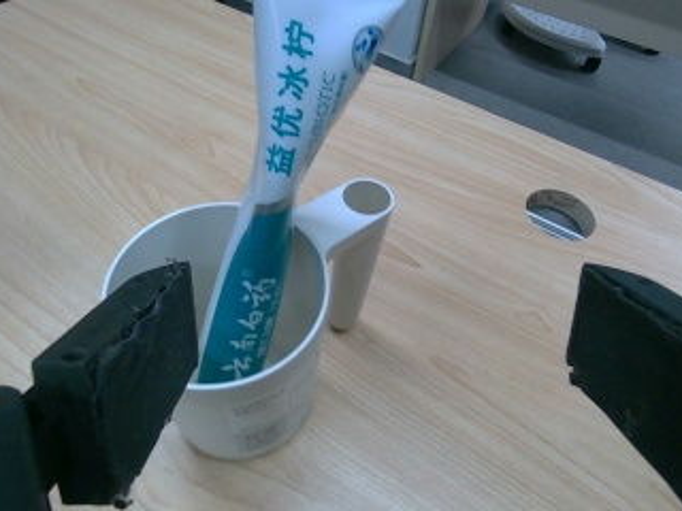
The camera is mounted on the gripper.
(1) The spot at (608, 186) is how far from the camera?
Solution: About 0.354 metres from the camera.
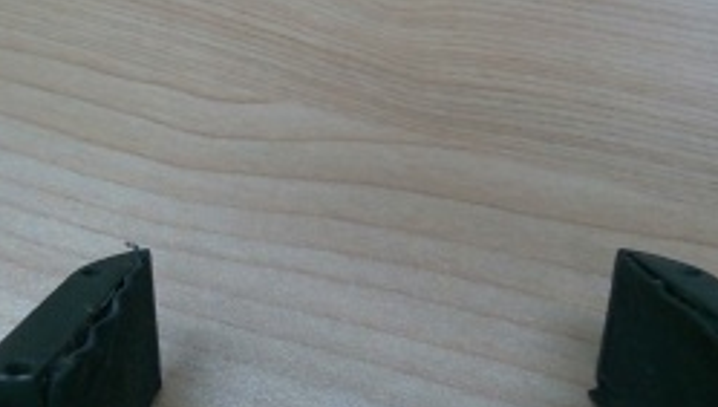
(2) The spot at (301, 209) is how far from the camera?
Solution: About 0.121 metres from the camera.
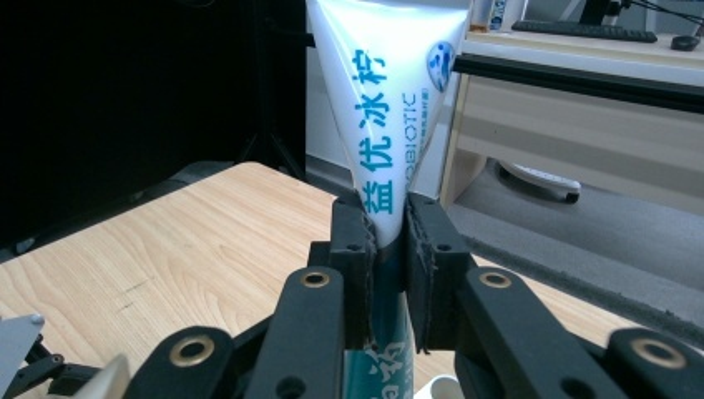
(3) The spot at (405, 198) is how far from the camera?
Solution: About 0.096 metres from the camera.
